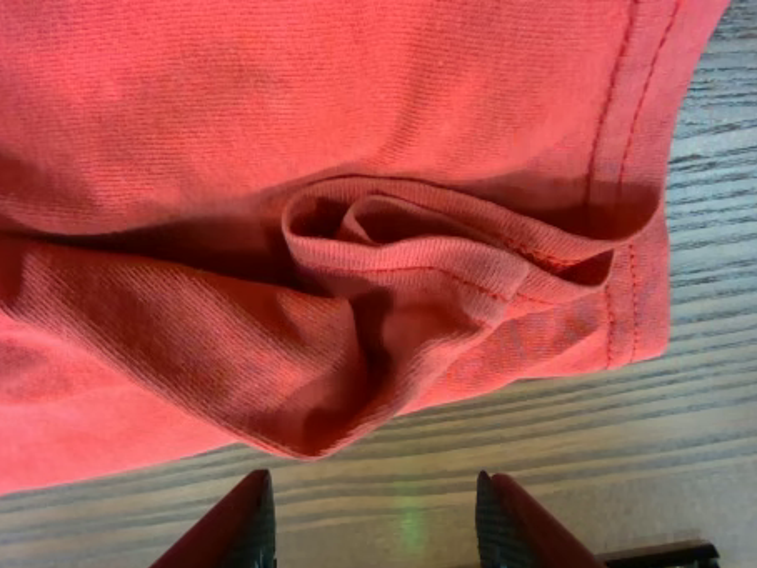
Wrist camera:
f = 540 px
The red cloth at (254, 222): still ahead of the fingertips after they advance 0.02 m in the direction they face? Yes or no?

Yes

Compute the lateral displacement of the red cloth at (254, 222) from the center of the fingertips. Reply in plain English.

The lateral offset of the red cloth at (254, 222) from the gripper fingertips is 1.1 in left.

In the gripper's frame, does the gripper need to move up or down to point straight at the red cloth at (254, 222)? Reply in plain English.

To aim directly at the red cloth at (254, 222), the end effector must shift, in its own frame, up.

